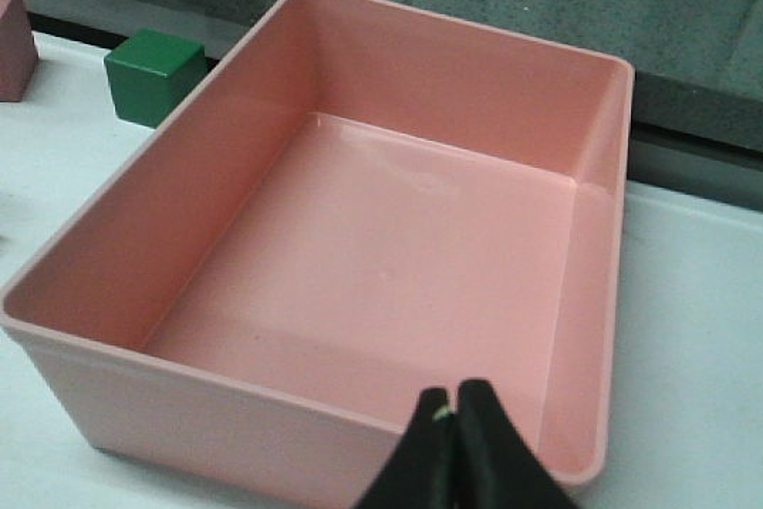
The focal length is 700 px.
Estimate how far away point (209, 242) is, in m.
0.429
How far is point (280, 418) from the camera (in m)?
0.268
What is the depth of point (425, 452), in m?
0.089
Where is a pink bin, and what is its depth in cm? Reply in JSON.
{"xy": [374, 216], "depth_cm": 47.7}
